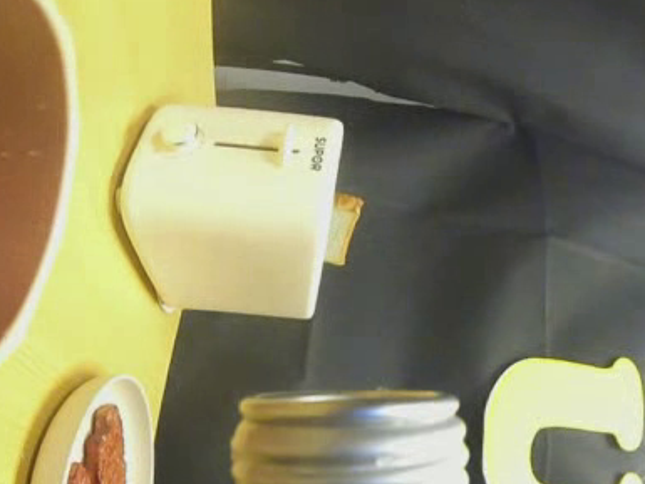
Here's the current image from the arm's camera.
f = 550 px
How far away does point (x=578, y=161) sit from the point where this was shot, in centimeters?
96.3 centimeters from the camera.
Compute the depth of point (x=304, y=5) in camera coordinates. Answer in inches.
It's 29.6 inches away.
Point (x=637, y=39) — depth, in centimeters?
That's 70.1 centimeters.
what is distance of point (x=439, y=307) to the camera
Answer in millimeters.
That's 749 millimeters.
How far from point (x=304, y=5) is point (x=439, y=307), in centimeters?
55.1 centimeters
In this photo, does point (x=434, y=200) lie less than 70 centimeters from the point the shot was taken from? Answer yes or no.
no
